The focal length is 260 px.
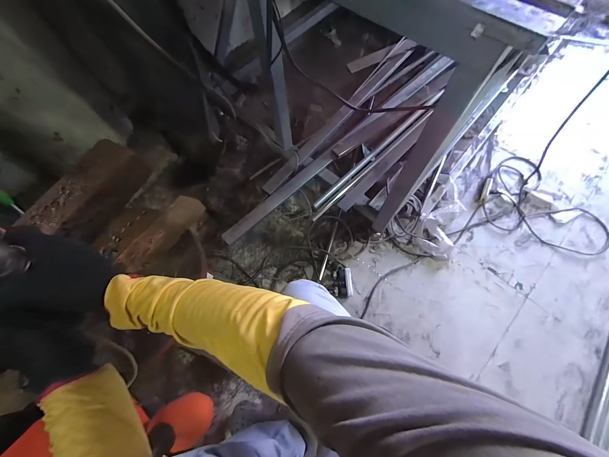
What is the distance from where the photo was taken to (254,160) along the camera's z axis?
54.87 inches

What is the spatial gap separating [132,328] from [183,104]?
3.047 ft

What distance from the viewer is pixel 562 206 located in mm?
1203

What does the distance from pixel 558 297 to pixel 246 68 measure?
1.84 metres

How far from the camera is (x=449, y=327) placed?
1.03m

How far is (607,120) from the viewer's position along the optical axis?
143.2 cm

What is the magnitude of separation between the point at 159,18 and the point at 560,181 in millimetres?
1813

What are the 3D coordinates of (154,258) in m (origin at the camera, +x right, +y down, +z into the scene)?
(-0.287, 0.058, 0.494)

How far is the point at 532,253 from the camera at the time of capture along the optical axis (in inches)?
44.79

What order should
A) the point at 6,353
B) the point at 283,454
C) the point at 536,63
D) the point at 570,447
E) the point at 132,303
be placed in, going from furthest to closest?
1. the point at 536,63
2. the point at 283,454
3. the point at 6,353
4. the point at 132,303
5. the point at 570,447

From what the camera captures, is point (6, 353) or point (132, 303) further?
point (6, 353)

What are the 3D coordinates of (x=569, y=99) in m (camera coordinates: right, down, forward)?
(1.484, -0.721, 1.446)

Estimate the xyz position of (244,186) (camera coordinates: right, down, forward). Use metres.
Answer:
(-0.295, -0.207, 1.278)

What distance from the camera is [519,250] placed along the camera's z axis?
1.14 metres

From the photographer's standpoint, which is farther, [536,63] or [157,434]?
[536,63]

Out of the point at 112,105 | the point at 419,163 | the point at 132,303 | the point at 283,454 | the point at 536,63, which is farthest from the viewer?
the point at 536,63

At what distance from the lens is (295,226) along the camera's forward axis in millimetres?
1209

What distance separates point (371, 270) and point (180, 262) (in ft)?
2.65

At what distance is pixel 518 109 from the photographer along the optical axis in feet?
4.73

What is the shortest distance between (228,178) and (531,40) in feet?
3.80

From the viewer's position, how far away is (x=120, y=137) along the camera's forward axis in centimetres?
120.9

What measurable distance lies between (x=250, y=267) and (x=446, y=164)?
107.6 centimetres

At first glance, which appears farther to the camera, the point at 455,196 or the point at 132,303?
the point at 455,196
